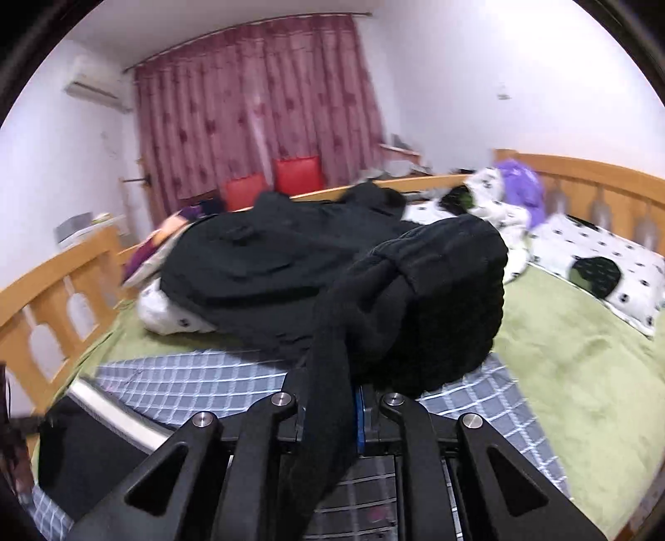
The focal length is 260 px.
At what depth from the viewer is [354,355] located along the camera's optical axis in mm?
107

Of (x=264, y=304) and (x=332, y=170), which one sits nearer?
(x=264, y=304)

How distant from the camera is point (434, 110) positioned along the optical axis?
1560 mm

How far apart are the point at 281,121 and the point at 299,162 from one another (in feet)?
1.50

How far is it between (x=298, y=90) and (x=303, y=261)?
86.91 inches

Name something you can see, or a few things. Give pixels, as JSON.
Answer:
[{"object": "bed", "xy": [582, 354]}]

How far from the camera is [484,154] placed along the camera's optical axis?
1.25 meters

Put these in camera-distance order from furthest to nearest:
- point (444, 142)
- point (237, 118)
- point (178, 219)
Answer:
1. point (237, 118)
2. point (444, 142)
3. point (178, 219)

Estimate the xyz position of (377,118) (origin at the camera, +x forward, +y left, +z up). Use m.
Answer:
(2.121, -0.396, 1.616)

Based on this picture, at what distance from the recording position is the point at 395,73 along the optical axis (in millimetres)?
1838

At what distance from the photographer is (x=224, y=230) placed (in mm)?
587

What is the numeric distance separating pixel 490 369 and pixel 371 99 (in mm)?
2558

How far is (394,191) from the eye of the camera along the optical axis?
0.77 meters

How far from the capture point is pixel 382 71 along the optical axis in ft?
6.26

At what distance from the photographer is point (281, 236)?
52.2cm

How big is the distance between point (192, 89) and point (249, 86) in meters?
0.59

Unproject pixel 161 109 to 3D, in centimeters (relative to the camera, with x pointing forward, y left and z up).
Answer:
(160.7, 170.4, 168.8)
